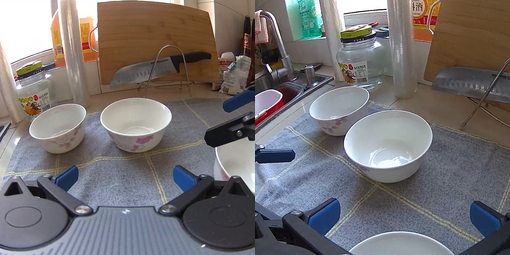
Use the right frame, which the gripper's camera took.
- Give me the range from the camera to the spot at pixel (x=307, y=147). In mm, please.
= 336
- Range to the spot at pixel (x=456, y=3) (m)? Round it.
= 0.28
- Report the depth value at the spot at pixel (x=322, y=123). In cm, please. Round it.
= 31
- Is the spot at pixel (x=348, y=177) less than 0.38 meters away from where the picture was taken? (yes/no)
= Yes
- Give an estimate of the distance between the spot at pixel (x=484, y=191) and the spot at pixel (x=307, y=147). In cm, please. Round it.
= 29
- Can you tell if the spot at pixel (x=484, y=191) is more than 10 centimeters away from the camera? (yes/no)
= Yes
